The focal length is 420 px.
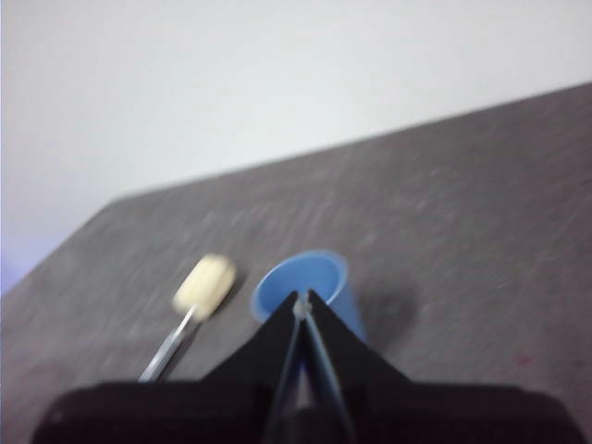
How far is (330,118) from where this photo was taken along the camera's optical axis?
0.80 m

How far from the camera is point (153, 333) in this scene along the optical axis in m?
0.55

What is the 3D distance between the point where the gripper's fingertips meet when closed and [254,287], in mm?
426

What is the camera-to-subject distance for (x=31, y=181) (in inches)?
45.38

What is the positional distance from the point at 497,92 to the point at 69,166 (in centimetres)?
99.9

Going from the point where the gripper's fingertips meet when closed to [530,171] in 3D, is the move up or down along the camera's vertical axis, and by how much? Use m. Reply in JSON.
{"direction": "up", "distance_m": 0.087}

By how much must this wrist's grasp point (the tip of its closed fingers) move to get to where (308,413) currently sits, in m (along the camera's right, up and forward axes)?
(0.001, -0.022, -0.030)

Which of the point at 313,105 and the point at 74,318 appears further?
the point at 313,105

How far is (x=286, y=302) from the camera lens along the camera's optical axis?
0.393ft

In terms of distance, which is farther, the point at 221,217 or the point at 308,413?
the point at 221,217

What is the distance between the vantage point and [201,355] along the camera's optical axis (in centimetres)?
48.2

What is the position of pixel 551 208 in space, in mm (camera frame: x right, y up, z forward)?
(270, 13, 455)

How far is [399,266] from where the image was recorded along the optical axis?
47.5 centimetres

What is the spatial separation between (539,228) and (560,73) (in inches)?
13.59

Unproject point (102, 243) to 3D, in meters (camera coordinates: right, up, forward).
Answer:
(-0.416, -0.048, 0.866)

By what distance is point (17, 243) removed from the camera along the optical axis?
1352 millimetres

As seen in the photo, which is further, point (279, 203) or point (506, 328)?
point (279, 203)

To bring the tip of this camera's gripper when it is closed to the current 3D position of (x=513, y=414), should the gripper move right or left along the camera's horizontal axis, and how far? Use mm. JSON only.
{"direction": "right", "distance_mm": 27}

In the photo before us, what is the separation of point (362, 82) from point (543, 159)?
13.21 inches

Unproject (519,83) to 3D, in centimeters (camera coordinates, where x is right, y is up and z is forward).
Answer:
(34.6, 22.0, 67.1)

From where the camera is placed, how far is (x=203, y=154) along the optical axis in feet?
3.08

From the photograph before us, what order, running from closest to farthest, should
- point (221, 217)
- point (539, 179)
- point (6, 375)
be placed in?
point (539, 179)
point (6, 375)
point (221, 217)

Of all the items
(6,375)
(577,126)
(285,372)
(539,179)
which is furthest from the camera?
(6,375)

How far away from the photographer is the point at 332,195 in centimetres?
66.8

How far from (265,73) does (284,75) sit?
3.6 centimetres

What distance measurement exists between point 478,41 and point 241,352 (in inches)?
27.56

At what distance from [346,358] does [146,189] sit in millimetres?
1041
